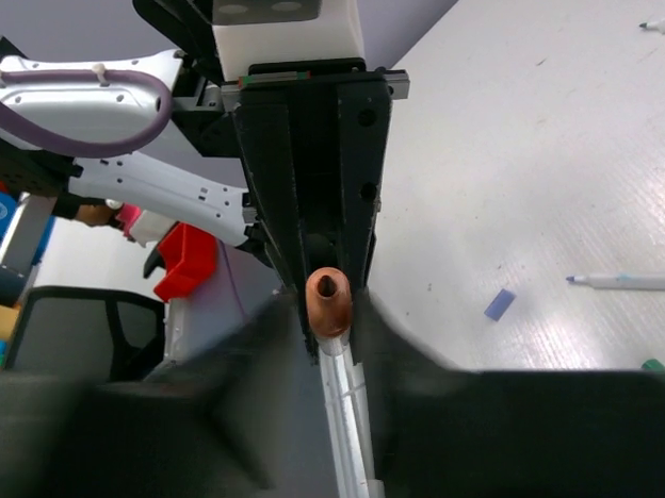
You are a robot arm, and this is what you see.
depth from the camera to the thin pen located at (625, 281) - 33 cm
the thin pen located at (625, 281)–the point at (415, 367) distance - 33 cm
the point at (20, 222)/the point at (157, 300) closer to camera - The point at (20, 222)
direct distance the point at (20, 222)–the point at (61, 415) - 100 cm
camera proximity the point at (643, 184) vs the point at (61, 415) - The point at (61, 415)
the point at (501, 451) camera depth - 3 cm
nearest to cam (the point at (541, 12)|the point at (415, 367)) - The point at (415, 367)
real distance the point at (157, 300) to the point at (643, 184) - 161 cm
